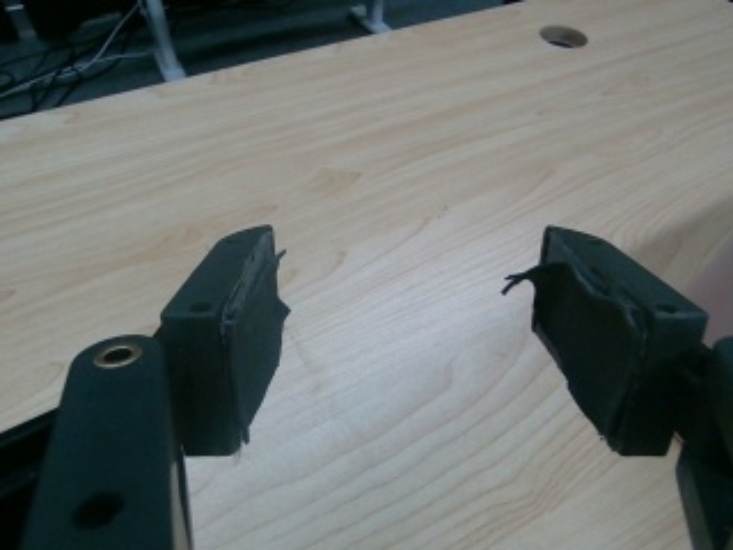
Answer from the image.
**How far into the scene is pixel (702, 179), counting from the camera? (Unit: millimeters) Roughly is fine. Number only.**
373

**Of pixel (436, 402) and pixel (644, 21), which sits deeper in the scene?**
pixel (644, 21)

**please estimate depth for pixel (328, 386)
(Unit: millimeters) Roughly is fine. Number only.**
257

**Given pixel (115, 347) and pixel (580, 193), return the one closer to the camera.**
pixel (115, 347)

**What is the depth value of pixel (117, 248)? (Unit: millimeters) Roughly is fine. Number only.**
311

